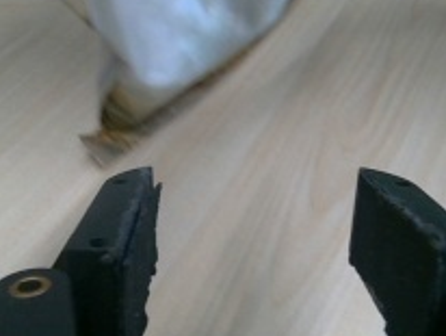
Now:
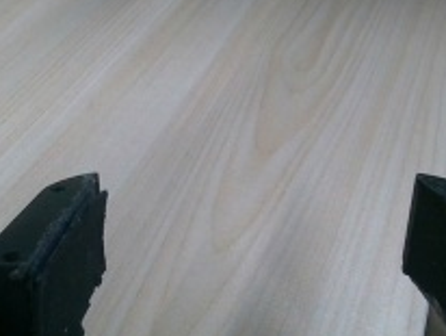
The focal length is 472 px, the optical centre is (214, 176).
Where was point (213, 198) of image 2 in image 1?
[272, 253]
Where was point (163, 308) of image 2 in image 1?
out of view
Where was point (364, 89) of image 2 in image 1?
[414, 150]
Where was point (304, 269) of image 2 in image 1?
[354, 327]
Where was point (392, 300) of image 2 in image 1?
out of view
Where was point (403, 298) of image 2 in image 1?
out of view
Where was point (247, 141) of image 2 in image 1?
[304, 199]
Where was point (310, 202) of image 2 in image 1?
hidden
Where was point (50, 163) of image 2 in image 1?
hidden
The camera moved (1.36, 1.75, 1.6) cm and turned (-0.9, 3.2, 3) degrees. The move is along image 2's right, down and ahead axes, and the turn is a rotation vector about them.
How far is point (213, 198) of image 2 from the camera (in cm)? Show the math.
In image 1: (272, 253)
Lens distortion: small
Corrected for the turn = (272, 253) rotated by (0.9, -3.2, -3) degrees = (249, 243)
Parallax in y = 243 − 198 = 45 px
Pixels from centre = 243 − 176 = 67 px
Depth = (focal length × move down − pixels from centre × move ahead) / parallax = (472 × 1.75 − 67 × 1.6) / 45 = (826 − 107.2) / 45 = 718.8 / 45 = 16.0 cm
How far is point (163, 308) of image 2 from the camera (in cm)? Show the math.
In image 1: out of view, so can't triangulate
Estimated depth ≈ 13.7 cm
